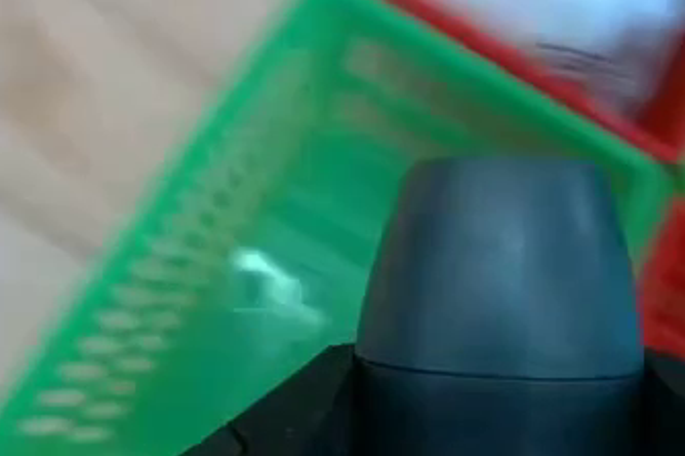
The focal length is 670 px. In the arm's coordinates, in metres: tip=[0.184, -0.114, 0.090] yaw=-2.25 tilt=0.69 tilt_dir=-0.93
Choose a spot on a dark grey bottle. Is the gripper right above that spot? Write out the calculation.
Dark grey bottle: pixel (491, 358)
Where the gripper would land: (494, 372)
Error right in the picture ≈ -0.007 m
Error up in the picture ≈ -0.001 m
Picture right, in the arm's axes = (cos(yaw), sin(yaw)) = (cos(-2.25), sin(-2.25)) = (-0.628, -0.778)
Picture up, in the arm's axes = (-sin(yaw), cos(yaw)) = (0.778, -0.628)
Move = error right * picture right + error up * picture up = -0.007 * (-0.628, -0.778) + (-0.001) * (0.778, -0.628) = (0.004, 0.006) m
New position = tip + move = (0.184, -0.114) + (0.004, 0.006) = (0.188, -0.108) m
Length of the move = sqrt(0.004^2 + 0.006^2) = 0.007 m
Lined up (within 0.02 m)? 0.007 < 0.02, so yes
